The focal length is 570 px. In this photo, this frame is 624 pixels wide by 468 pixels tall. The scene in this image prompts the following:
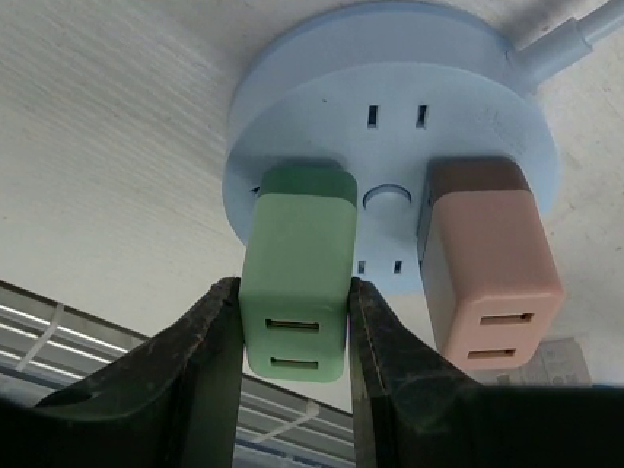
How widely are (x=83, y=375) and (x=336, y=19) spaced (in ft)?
0.886

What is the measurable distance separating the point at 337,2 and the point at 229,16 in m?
0.030

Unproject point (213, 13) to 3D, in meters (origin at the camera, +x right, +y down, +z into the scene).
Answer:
(-0.027, -0.061, 0.158)

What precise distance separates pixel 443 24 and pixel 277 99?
0.159 feet

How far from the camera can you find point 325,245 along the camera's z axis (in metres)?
0.142

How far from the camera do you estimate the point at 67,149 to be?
197mm

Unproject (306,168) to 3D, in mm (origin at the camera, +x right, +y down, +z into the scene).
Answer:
(-1, -18, 158)

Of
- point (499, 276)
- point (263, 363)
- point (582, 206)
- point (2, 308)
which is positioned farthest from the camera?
point (2, 308)

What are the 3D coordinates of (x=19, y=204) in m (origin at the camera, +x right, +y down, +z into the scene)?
(-0.112, -0.011, 0.220)

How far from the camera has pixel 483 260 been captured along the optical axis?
136 mm

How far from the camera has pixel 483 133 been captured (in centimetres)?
15.2

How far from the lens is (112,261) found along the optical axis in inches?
9.72

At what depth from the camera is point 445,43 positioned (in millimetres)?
144

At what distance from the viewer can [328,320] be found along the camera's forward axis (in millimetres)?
110

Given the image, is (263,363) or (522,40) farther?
(522,40)

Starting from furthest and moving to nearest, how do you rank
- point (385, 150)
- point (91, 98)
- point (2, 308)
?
1. point (2, 308)
2. point (91, 98)
3. point (385, 150)

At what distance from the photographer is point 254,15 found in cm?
15.8

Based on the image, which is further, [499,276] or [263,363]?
[499,276]

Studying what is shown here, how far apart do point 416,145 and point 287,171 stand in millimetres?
36

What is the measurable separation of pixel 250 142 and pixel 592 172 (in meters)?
0.127

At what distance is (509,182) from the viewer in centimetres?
15.2

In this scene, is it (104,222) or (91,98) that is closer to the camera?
(91,98)
